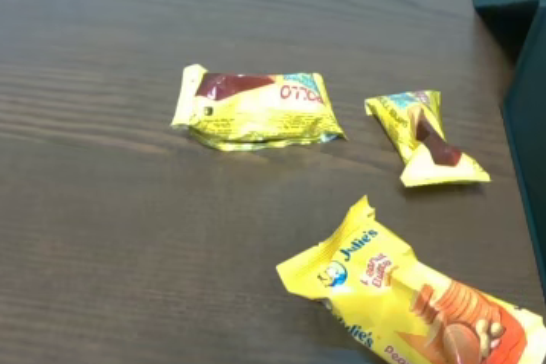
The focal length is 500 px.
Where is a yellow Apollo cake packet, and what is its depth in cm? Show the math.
Position in the image: (243, 110)
Endpoints: (177, 104), (332, 116)
Span in pixels = √((332 - 177)² + (116 - 104)²) = 155 px
Physical span ≈ 9.5 cm
Depth = focal length · physical span / span in pixels = 500 · 9.5 / 155 = 30.6 cm
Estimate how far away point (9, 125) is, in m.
0.317
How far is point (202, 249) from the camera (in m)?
0.265
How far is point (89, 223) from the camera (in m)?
0.270
